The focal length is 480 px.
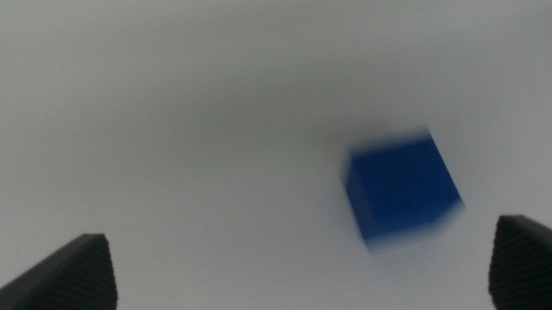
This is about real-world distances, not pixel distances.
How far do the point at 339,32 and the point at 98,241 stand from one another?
296mm

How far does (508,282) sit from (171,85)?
29.5cm

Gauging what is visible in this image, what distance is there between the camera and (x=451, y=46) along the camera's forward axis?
0.356 metres

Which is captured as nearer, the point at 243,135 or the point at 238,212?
the point at 238,212

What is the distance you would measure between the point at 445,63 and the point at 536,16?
3.36 inches

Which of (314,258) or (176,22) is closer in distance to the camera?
(314,258)

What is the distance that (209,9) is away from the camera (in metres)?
0.380

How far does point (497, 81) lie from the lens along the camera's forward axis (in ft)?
1.122

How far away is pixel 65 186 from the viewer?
325mm

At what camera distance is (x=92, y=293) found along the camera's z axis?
0.308 ft

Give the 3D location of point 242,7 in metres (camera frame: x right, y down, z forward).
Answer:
(-0.026, -0.116, 0.380)

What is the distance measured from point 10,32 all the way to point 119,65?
96mm

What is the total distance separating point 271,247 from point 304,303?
3.9 cm

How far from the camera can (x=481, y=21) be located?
0.364 m

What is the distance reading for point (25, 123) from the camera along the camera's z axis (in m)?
0.346

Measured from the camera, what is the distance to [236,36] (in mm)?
368

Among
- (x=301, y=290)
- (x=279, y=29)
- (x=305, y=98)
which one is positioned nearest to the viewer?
(x=301, y=290)

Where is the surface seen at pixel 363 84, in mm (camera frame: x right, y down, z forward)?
(63, -51, 346)

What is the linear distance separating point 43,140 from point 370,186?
22.9cm

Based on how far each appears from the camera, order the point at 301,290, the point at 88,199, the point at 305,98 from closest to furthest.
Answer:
1. the point at 301,290
2. the point at 88,199
3. the point at 305,98

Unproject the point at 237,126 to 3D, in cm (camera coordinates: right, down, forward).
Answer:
(-2.7, -2.0, 33.6)

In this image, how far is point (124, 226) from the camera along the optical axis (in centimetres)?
31.3
